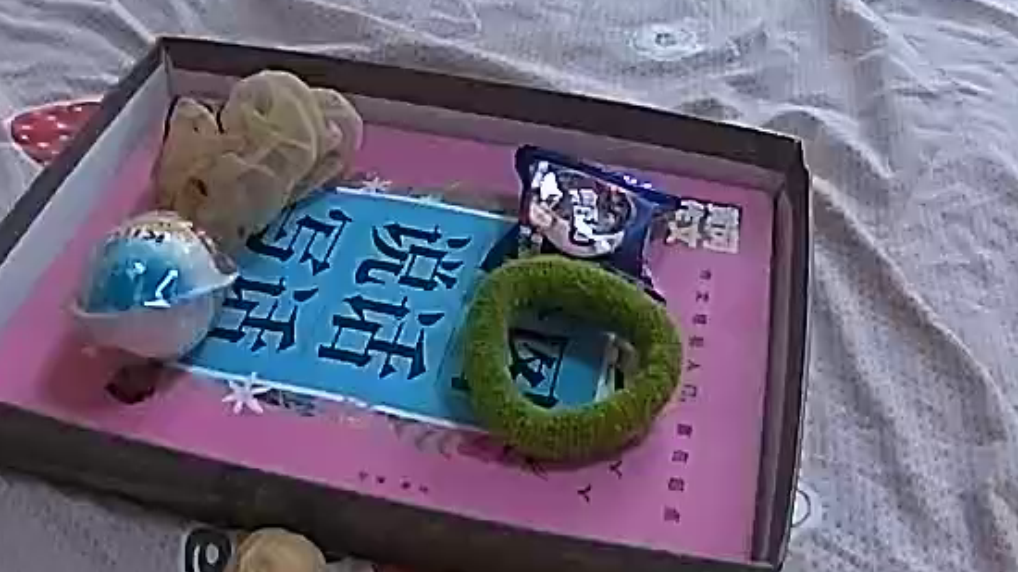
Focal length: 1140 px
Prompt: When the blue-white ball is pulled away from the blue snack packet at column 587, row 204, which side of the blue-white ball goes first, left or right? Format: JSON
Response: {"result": "left"}

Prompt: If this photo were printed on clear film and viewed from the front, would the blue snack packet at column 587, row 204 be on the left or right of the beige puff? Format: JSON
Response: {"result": "right"}

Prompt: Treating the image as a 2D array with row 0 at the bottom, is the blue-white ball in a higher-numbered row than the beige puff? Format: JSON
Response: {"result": "no"}

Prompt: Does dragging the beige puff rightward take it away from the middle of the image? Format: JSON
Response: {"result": "no"}

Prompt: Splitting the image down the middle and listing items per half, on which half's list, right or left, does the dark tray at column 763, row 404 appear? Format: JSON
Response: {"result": "right"}

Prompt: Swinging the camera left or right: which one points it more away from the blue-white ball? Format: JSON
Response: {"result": "right"}

